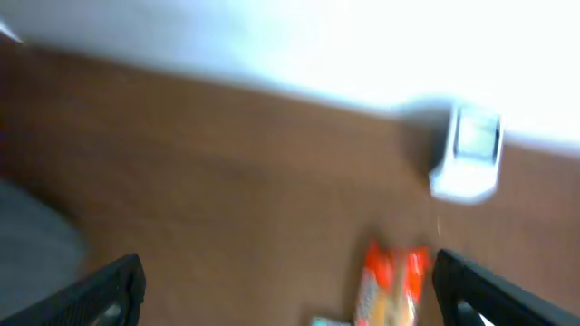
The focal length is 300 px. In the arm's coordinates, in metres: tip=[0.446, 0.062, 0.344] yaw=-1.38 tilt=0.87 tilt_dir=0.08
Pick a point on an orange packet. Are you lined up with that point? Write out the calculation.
Orange packet: pixel (394, 281)
Going straight down, the gripper lands at: (259, 285)
Offset right in the picture: about 0.182 m
Offset up in the picture: about 0.006 m
Picture right, in the arm's axes = (cos(yaw), sin(yaw)) = (cos(-1.38), sin(-1.38)) = (0.190, -0.982)
Picture up, in the arm's axes = (-sin(yaw), cos(yaw)) = (0.982, 0.190)
Move = offset right * picture right + offset up * picture up = 0.182 * (0.190, -0.982) + 0.006 * (0.982, 0.190) = (0.040, -0.178) m
Goal = tip + move = (0.446, 0.062) + (0.040, -0.178) = (0.486, -0.116) m
Length of the move = sqrt(0.040^2 + (-0.178)^2) = 0.182 m
Lined up (within 0.02 m)? 0.182 >= 0.02, so no
